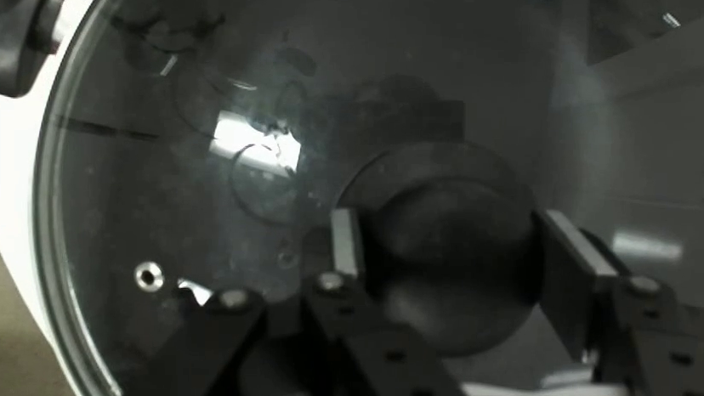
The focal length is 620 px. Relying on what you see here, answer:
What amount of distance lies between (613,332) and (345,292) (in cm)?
5.3

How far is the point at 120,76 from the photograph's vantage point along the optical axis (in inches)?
8.37

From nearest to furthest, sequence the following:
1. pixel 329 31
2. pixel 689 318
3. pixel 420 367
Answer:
pixel 420 367 → pixel 689 318 → pixel 329 31

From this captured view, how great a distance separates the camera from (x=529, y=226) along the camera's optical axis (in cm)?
16.4

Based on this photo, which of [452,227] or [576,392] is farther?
[452,227]

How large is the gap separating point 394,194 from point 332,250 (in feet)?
0.09

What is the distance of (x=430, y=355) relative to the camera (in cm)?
9.8

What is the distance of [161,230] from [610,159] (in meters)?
0.16

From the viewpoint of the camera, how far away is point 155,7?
0.21m

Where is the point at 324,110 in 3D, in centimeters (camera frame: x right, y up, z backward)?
(-1.0, 3.0, -21.3)

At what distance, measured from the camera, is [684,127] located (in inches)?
8.56

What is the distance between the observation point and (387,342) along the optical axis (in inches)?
3.96

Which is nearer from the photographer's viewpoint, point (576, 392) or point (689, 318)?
point (576, 392)

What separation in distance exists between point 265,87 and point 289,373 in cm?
12.2

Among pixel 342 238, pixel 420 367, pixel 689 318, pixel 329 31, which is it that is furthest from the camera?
pixel 329 31

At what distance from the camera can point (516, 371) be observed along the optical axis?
0.695 ft

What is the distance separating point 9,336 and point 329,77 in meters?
1.27

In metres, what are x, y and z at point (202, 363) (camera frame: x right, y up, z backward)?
(-0.024, -0.027, -0.100)

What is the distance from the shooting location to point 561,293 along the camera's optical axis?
0.15 metres

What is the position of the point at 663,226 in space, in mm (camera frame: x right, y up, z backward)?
(108, -10, -222)

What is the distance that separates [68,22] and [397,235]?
141 millimetres

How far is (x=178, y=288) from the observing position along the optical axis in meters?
0.22
